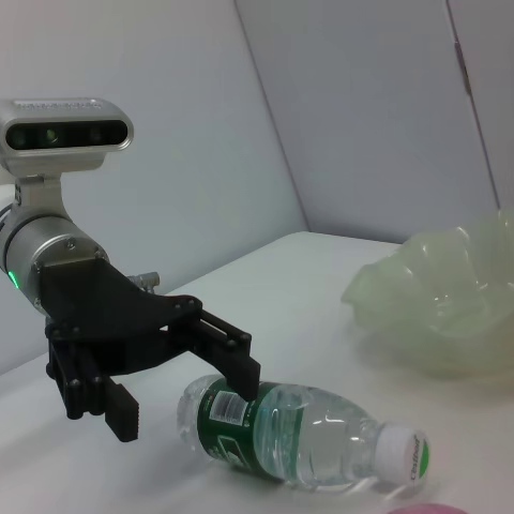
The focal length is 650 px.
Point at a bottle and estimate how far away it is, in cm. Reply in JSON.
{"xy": [303, 436], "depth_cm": 39.5}
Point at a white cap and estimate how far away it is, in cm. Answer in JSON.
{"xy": [403, 452], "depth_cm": 35.5}
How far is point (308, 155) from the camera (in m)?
0.912
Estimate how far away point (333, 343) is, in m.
0.598
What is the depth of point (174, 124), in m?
0.912
